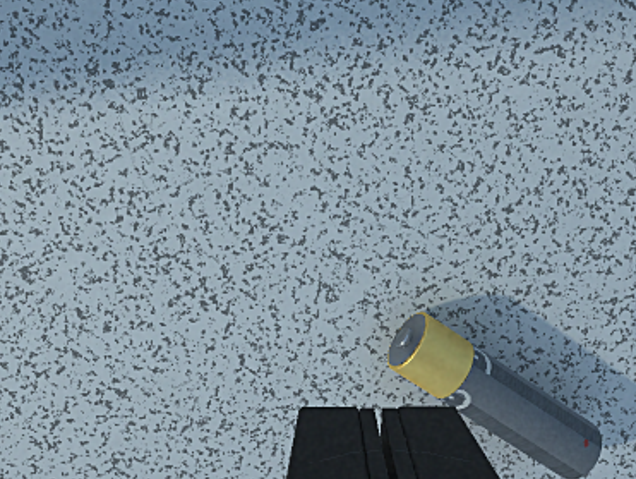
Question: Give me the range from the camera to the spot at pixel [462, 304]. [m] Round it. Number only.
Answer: 0.14

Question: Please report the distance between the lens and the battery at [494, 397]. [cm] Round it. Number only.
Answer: 13

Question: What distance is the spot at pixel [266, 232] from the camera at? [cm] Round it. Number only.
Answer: 13

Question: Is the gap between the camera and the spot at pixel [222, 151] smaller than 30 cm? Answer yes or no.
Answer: Yes

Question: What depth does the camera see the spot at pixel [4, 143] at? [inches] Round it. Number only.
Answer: 5

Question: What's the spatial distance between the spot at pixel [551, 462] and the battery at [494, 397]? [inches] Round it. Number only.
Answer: 1

